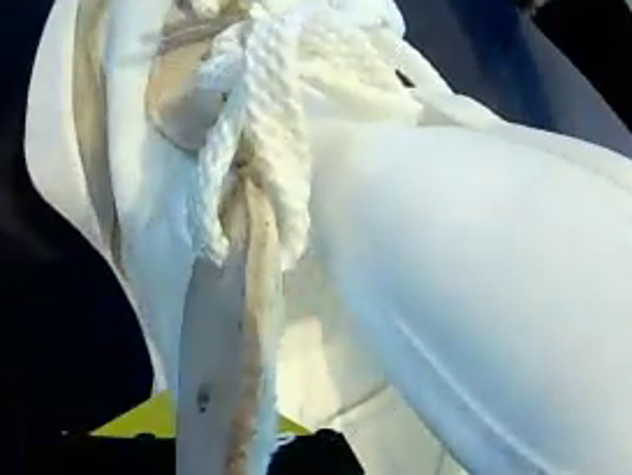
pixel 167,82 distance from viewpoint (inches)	3.6
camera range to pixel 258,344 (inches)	2.7
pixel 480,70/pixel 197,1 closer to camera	pixel 197,1
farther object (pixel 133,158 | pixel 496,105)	pixel 496,105
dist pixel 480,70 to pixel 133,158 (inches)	13.9
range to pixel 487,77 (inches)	14.9
